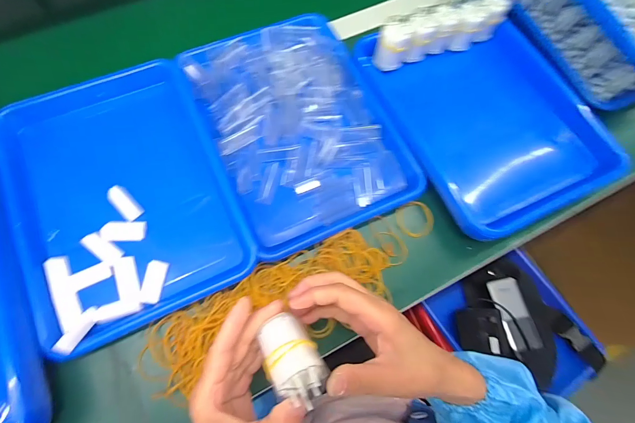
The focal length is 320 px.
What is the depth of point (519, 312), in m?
0.591
